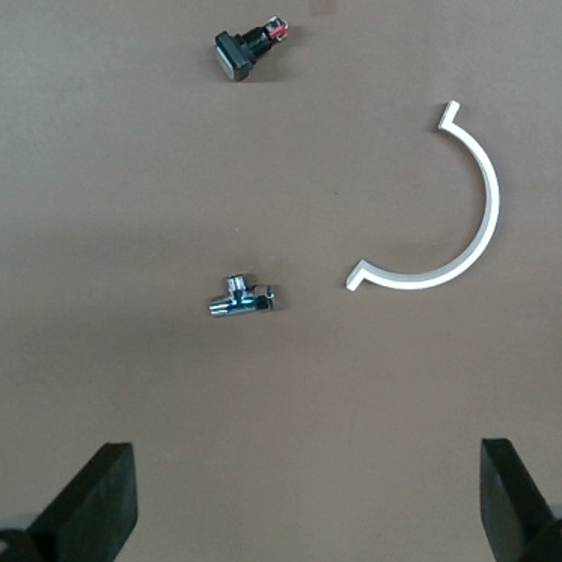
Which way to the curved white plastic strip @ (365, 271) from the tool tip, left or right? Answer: right
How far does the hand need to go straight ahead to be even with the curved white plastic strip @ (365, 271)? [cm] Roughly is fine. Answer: 38 cm
